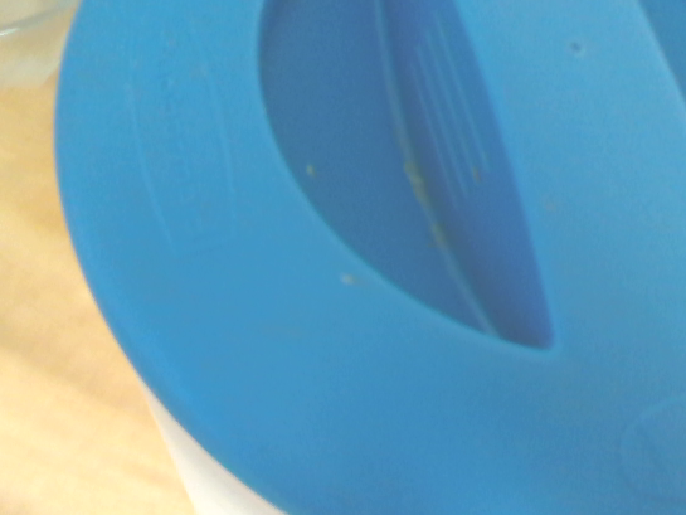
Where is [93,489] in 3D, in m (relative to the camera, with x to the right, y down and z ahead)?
(-0.120, 0.112, 0.374)

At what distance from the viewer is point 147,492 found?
0.382m

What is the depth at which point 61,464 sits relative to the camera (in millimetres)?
369

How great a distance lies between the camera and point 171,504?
386mm

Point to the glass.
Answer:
[0,6]

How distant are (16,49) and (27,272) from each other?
0.101 metres

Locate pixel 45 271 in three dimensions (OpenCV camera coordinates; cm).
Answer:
(-13.9, 0.7, 36.5)

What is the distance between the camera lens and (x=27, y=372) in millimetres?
364

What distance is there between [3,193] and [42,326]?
0.210ft

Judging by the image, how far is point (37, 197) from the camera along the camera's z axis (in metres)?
0.362

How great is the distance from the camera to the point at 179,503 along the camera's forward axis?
1.269 feet

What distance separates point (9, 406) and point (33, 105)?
0.140m

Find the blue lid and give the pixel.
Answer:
[441, 258]

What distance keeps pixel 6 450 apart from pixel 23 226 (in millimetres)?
104

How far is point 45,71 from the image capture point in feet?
1.180

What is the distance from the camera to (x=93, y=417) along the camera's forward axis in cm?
37.4
